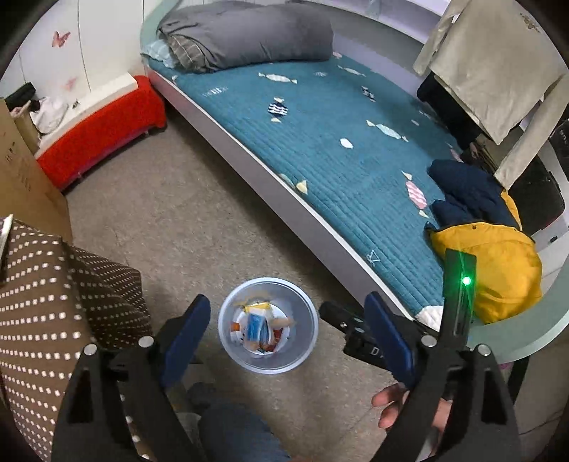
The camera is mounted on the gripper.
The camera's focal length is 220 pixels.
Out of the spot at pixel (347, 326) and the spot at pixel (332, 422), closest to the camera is the spot at pixel (347, 326).
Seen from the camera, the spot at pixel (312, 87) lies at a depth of 74.9cm.
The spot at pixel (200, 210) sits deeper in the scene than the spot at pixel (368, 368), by 17.0cm.
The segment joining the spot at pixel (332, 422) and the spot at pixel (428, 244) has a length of 73.2cm.
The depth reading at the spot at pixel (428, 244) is 46.8cm.
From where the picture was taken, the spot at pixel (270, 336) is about 67.2cm away.
